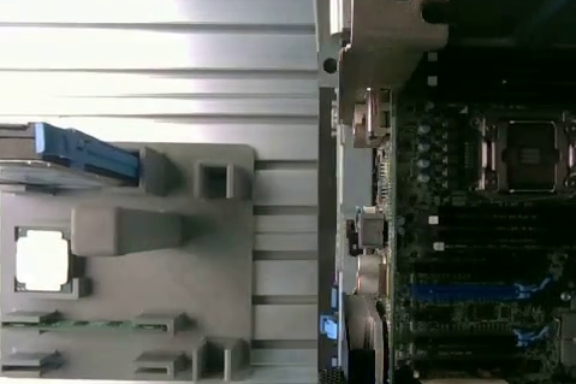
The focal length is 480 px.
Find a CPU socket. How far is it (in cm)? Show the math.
Location: (529, 149)
Opposite edges: (527, 112), (527, 194)
Apparent span = 194 − 112 = 82 px
True span ≈ 7.0 cm
Depth = focal length × true span / apparent span = 480 × 7.0 / 82 = 41.0 cm
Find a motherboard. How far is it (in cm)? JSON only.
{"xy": [532, 177], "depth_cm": 40.4}
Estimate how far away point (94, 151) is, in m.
0.303
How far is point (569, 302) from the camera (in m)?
0.411
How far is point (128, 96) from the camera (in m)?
0.416
